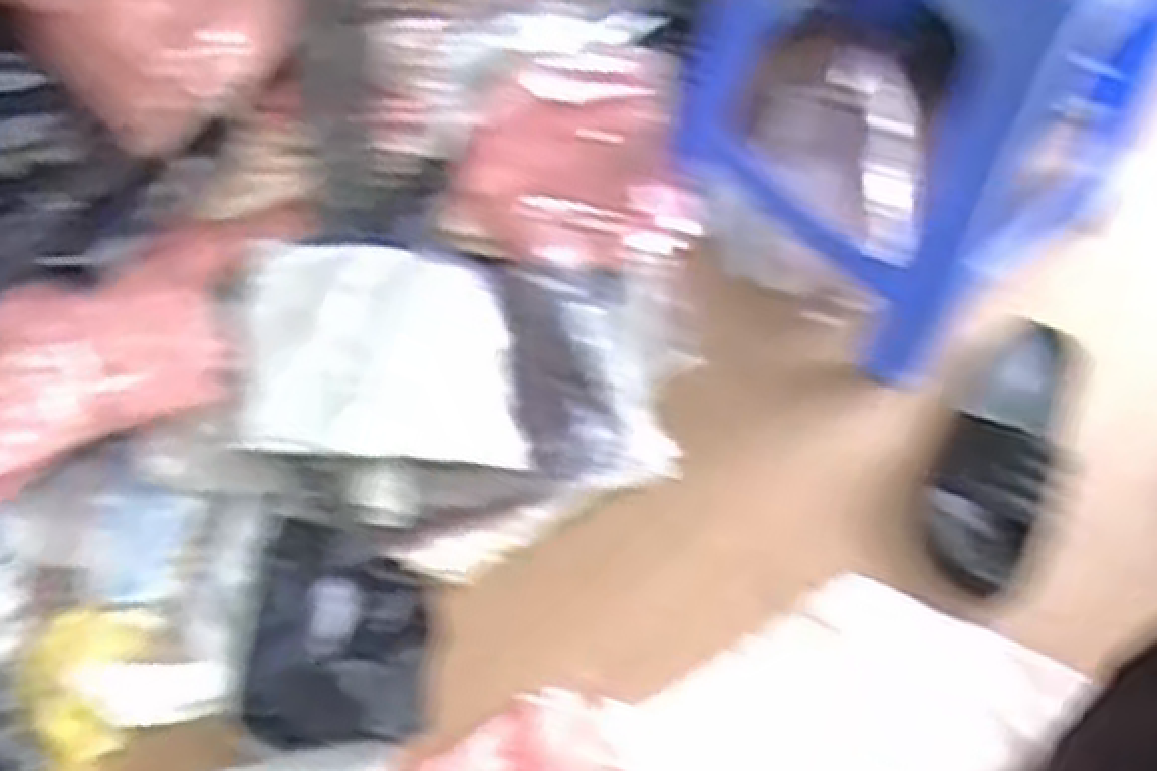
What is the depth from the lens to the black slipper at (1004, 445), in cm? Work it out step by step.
Opposite edges: (1054, 329), (949, 583)
Physical span parallel to the image plane ≈ 25.5 cm
Apparent span = √((1054 − 949)² + (583 − 329)²) = 275 px
Focal length ≈ 1570 px
Depth = focal length × physical span / apparent span = 1570 × 25.5 / 275 = 145.6 cm
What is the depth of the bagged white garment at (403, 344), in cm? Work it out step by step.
Opposite edges: (241, 357), (514, 357)
Physical span parallel to the image plane ≈ 24.6 cm
Apparent span = 514 − 241 = 273 px
Depth = focal length × physical span / apparent span = 1570 × 24.6 / 273 = 141.5 cm
